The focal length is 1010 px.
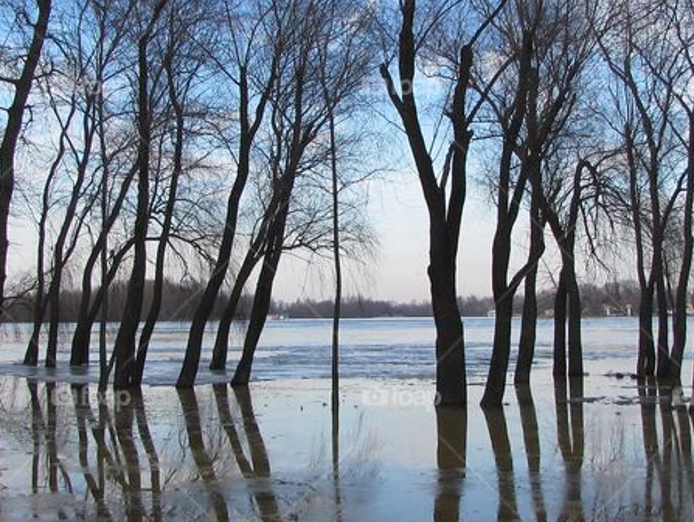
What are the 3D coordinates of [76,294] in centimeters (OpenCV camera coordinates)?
(-1210, 142, 4585)

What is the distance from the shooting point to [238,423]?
16300 millimetres

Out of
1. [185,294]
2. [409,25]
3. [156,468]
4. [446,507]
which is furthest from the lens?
[185,294]

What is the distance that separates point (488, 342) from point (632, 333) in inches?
653

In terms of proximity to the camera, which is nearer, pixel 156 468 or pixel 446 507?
pixel 446 507

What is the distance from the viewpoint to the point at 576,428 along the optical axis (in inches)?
611

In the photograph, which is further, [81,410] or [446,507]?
[81,410]

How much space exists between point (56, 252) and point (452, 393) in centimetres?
1926

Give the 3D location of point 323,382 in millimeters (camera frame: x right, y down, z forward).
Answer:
(-598, 3161, 26890)

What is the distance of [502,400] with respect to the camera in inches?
756

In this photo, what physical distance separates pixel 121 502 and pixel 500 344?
37.1 ft

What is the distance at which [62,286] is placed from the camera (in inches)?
1529

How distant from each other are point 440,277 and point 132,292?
9190 mm

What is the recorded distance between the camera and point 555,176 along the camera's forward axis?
2448cm

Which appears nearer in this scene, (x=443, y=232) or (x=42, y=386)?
(x=443, y=232)

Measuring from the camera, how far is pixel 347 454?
1245 cm

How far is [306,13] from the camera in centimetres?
2304

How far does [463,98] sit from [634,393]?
903cm

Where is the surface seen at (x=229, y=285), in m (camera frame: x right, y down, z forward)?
(-3.95, 0.76, 34.15)

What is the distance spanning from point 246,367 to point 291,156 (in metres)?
5.42

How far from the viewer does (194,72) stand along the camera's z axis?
24835 mm

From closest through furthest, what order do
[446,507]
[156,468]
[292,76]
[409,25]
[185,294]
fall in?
[446,507] < [156,468] < [409,25] < [292,76] < [185,294]

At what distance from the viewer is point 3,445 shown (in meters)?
13.3
